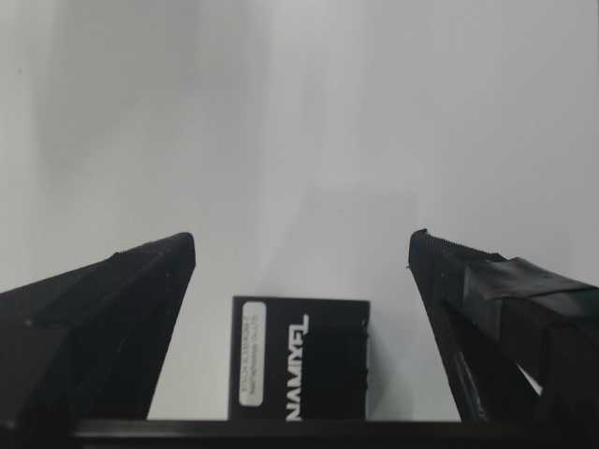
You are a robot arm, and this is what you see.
The spot at (134, 354) sits 12.5 cm from the camera.
The estimated depth of the spot at (502, 215) from the camera is 27.0 cm.
In terms of distance to the camera, between the spot at (212, 338) and the spot at (248, 388) the larger belongs to the spot at (212, 338).
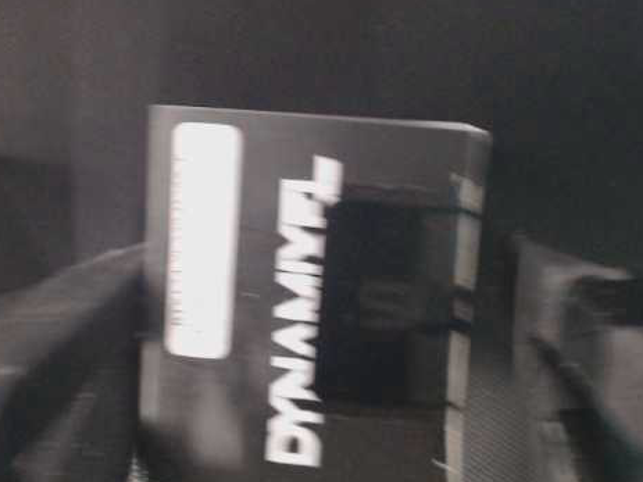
The spot at (621, 50) sits 19.0 cm from the camera.
The estimated depth of the spot at (356, 214) from the camera is 15.7 cm.
In terms of distance to the camera, between the spot at (361, 252) and the spot at (149, 57) the larger belongs to the spot at (149, 57).
